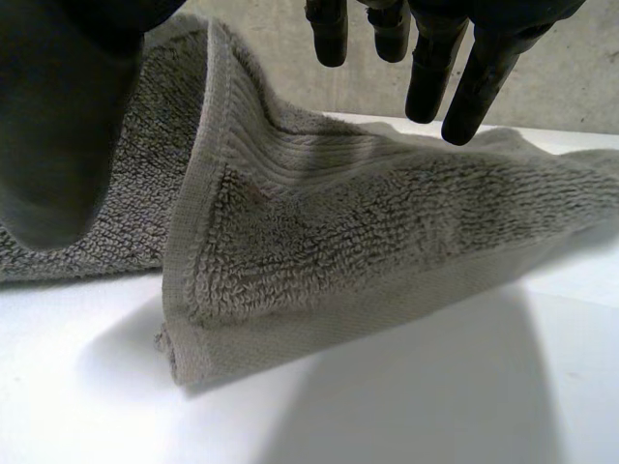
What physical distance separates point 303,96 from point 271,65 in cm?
8.7

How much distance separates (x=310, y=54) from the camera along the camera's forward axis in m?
0.688

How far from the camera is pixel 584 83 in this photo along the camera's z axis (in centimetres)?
55.0

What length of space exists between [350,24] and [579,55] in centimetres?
34.8

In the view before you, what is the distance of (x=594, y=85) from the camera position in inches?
21.53

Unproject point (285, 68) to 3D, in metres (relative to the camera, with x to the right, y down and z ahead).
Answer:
(-0.039, -0.303, 0.717)

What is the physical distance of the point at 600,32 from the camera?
52.4 cm

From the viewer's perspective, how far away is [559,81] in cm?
56.1

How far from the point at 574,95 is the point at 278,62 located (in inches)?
19.38

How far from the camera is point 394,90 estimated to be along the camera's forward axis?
65.7cm

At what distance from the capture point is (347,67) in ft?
2.203

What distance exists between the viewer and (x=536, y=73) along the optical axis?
1.864ft

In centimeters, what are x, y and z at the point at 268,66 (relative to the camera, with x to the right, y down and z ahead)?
(-7.3, -31.3, 73.1)

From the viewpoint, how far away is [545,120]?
58.6cm

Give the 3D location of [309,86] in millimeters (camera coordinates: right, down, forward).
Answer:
(7, -267, 712)
